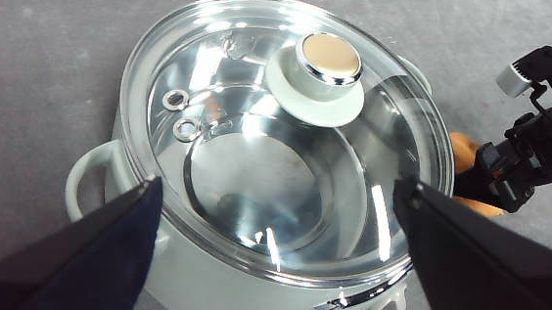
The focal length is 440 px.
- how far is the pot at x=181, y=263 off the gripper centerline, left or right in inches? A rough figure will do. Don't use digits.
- left two inches
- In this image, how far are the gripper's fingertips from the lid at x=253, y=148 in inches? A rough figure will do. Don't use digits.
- ten inches
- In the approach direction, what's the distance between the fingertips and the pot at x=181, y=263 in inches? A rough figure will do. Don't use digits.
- four inches
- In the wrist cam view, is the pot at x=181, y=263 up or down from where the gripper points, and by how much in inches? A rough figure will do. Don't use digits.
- down four inches
